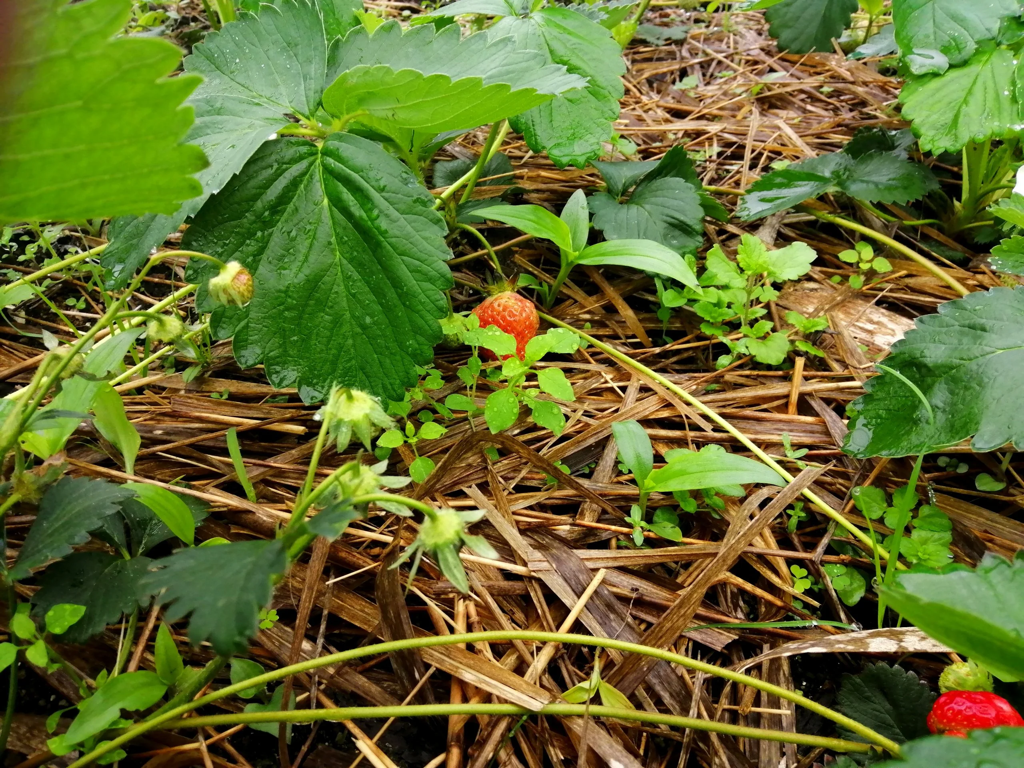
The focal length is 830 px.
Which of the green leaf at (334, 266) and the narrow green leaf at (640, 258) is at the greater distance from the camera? It would be the narrow green leaf.
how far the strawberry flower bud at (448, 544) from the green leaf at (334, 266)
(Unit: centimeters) Looks like 12.1 centimeters.
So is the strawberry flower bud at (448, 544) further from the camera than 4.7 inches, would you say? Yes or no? Yes
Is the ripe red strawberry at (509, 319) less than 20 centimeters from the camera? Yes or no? No
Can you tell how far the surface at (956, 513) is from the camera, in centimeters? Looks like 28.0 centimeters.
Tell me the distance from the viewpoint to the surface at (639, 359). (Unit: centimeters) Maybe 33.4 centimeters.
